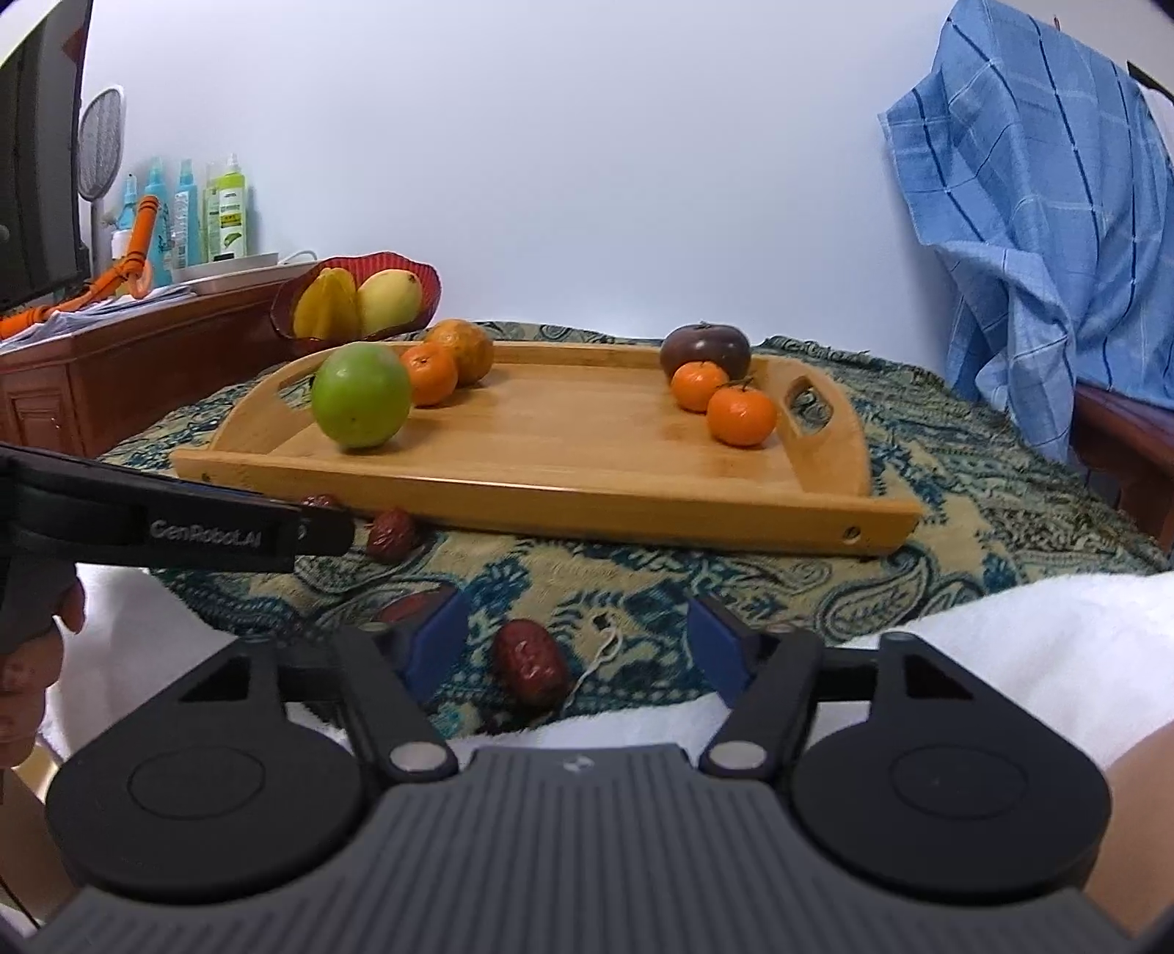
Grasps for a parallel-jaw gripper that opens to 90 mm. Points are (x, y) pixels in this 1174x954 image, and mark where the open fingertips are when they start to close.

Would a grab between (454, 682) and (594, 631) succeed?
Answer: Yes

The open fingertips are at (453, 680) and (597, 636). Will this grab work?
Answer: Yes

